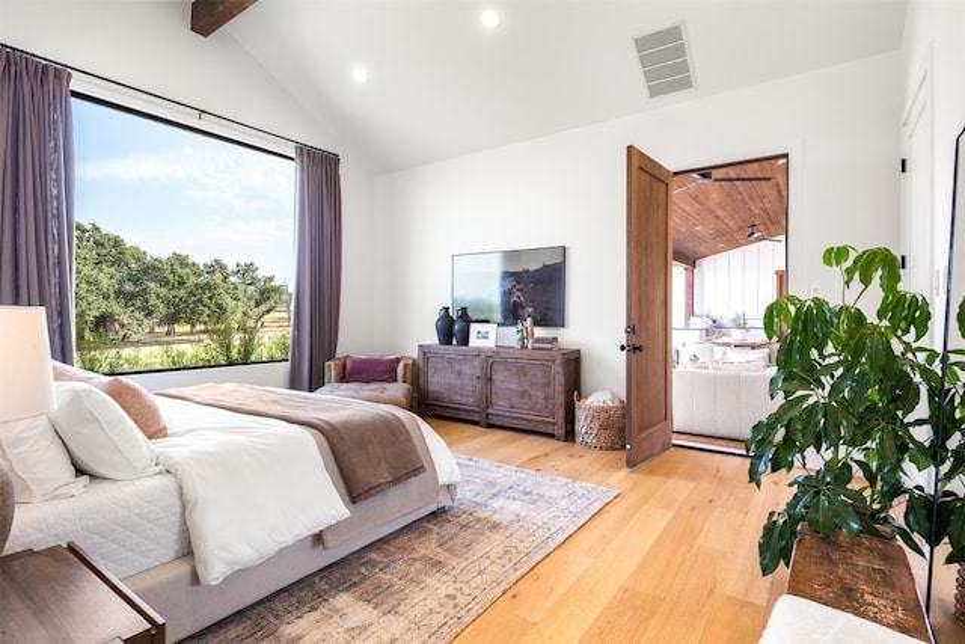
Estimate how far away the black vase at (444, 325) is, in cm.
496.9
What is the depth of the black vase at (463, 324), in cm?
488.7
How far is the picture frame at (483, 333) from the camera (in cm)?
484.8
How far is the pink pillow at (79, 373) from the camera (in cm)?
217.6
